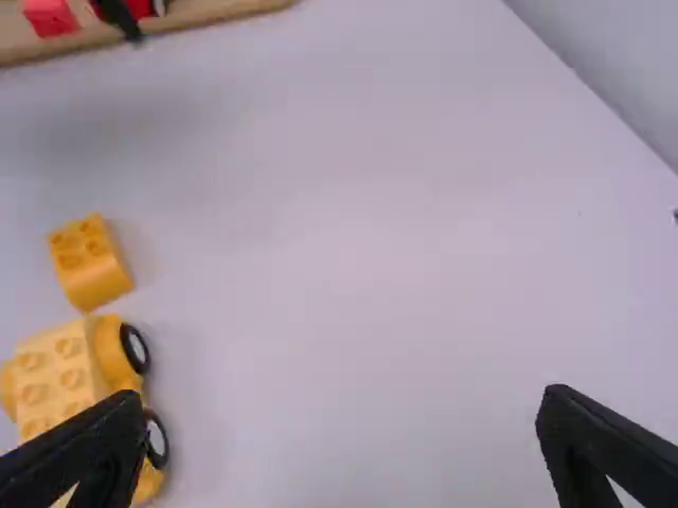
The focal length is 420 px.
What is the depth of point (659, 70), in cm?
31.1
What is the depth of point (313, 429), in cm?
20.8
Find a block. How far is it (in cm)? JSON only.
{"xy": [92, 275], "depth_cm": 23.5}
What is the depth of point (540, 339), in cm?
23.2
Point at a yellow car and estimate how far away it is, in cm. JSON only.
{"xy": [65, 369], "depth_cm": 18.2}
